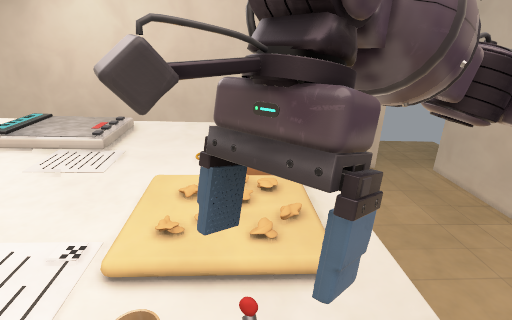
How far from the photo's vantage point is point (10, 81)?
9.687 feet

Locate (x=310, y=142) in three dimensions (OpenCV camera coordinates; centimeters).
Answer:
(2.8, -0.9, 15.9)

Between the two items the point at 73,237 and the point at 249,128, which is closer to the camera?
the point at 249,128

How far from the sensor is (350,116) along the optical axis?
0.151m

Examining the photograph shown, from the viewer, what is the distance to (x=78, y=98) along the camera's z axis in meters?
3.049

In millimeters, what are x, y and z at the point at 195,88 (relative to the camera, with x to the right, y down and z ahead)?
(-610, -721, 3090)

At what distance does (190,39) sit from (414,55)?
301.1cm

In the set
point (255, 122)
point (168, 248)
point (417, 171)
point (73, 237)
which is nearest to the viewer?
point (255, 122)

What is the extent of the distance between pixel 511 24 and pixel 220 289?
10.569 ft

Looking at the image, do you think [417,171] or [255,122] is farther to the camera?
[417,171]

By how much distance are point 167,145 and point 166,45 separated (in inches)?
66.94

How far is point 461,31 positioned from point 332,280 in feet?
0.653

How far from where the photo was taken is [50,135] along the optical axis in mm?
1518

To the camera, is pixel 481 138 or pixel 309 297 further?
pixel 481 138

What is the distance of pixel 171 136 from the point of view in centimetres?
178.8

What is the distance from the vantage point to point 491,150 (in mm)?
2737

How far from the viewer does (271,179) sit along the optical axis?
3.513ft

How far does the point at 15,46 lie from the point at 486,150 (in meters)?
4.443

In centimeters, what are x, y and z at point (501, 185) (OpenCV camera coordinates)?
(210.8, 21.9, 263.1)

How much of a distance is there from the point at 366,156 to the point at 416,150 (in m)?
4.566

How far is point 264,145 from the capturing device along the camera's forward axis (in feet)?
0.585

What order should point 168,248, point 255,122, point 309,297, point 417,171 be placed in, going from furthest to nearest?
1. point 417,171
2. point 168,248
3. point 309,297
4. point 255,122

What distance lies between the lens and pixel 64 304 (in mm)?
628
